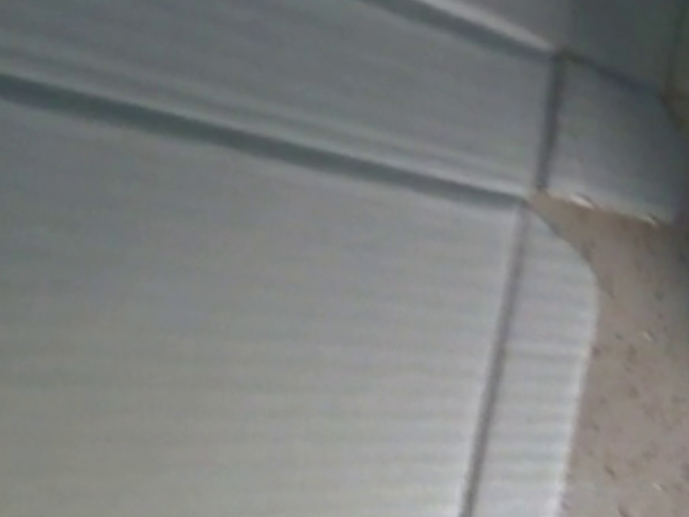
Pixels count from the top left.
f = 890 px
How distant is the creased paper box at 177,175 from the spot at pixel 545,12?
=> about 8.3 cm
how far is it the spot at pixel 424,371 to the spot at pixel 301,362
=> about 2.8 cm
What is the depth value of the creased paper box at 177,175?
=> about 13.8 cm
Depth estimate for the spot at pixel 202,188, please.
=> about 14.1 cm
Quick one: depth of the spot at pixel 662,133?
=> about 19.9 cm
distance camera the spot at pixel 648,24
=> about 19.2 cm
